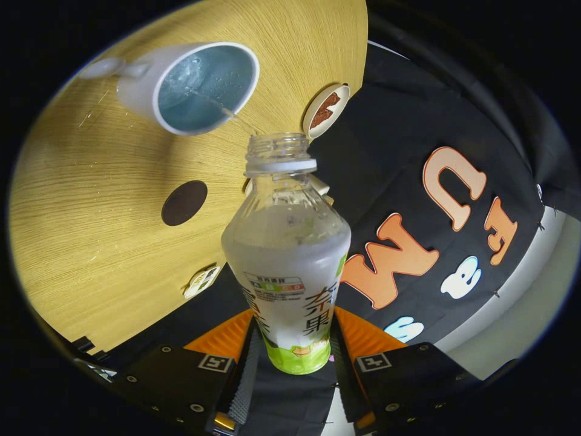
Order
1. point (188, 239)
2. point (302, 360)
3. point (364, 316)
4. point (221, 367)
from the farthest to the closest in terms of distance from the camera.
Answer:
point (364, 316), point (188, 239), point (302, 360), point (221, 367)

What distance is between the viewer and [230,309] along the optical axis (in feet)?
2.695

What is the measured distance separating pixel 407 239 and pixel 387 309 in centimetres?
34.9

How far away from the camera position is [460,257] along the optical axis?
1.925 feet

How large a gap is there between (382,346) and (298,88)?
1.657ft

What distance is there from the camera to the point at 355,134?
64.2 centimetres

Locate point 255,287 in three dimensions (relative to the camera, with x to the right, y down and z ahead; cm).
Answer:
(-1.6, 3.6, 8.4)

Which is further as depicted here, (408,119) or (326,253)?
(408,119)

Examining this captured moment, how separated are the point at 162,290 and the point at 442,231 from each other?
1.014 metres

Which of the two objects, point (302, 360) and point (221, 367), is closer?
point (221, 367)

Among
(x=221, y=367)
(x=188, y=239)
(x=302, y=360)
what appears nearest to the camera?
(x=221, y=367)

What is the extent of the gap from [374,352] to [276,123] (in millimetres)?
495

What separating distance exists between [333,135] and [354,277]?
606 mm

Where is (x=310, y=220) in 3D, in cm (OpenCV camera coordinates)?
(0.8, 0.1, 8.2)

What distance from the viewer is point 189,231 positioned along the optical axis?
0.457m

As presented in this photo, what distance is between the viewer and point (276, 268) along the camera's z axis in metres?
0.074

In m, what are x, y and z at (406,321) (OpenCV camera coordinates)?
(0.520, 0.531, 0.662)

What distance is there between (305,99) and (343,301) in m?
0.792

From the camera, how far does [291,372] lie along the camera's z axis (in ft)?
0.430

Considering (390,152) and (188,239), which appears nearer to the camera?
(188,239)

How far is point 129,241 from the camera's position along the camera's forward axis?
0.902 feet

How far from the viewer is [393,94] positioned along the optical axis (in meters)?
0.587

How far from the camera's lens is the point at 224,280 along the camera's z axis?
2.661 ft
